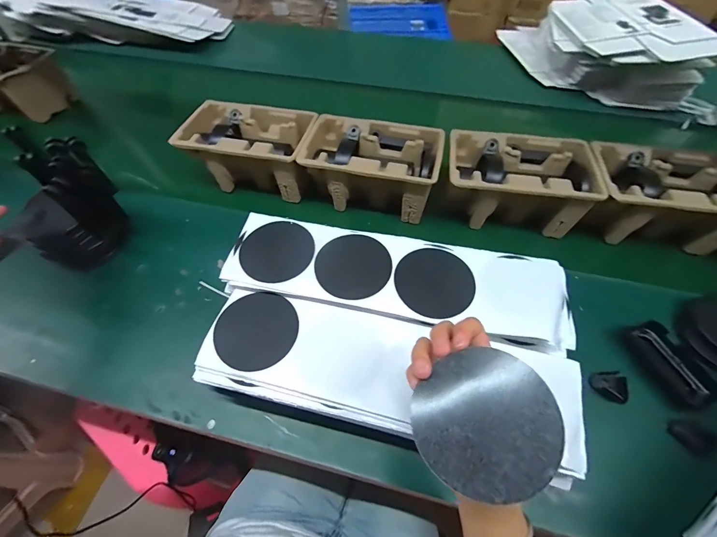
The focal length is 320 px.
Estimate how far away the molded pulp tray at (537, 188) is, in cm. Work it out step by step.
Endpoints: (448, 179), (608, 193)
Real span ≈ 27.4 cm
Span in the image = √((608 - 448)² + (193 - 179)²) = 161 px
Distance from the camera = focal length · real span / span in the image = 320 · 27.4 / 161 = 54.5 cm
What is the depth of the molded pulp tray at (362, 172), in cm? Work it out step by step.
Endpoints: (296, 155), (438, 179)
Real span ≈ 25.6 cm
Span in the image = √((438 - 296)² + (179 - 155)²) = 144 px
Distance from the camera = focal length · real span / span in the image = 320 · 25.6 / 144 = 56.9 cm
